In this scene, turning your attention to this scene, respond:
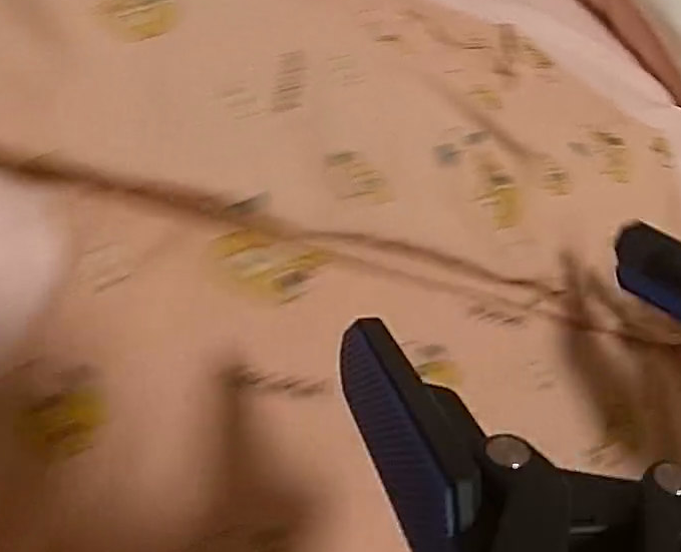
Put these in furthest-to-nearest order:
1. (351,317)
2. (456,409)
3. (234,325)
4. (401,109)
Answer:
(401,109) > (351,317) > (234,325) > (456,409)

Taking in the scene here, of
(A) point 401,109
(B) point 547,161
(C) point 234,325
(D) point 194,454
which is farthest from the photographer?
(B) point 547,161

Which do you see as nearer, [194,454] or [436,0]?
[194,454]

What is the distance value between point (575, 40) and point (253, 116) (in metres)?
0.306

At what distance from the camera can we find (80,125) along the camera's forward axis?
0.182 meters

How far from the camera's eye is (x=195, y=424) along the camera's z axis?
0.162 m

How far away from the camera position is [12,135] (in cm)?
16.6

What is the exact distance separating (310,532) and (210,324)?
69 millimetres

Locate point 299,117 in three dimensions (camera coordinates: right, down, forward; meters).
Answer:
(-0.015, -0.062, 0.236)

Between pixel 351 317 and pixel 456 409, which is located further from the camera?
pixel 351 317

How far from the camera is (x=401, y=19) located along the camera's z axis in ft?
1.006

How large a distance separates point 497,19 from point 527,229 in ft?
0.556

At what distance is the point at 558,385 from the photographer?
24.4 centimetres

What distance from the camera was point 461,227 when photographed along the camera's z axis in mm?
253

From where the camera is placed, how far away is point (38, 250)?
0.161 meters

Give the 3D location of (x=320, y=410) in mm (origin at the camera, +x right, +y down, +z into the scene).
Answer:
(-5, 41, 184)

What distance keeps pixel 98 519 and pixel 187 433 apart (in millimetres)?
34

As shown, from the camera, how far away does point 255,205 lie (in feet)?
0.672

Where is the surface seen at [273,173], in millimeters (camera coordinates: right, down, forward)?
(-24, -36, 216)

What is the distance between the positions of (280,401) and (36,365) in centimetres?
7.0

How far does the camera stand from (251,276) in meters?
0.193

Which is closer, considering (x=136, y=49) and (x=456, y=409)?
(x=456, y=409)
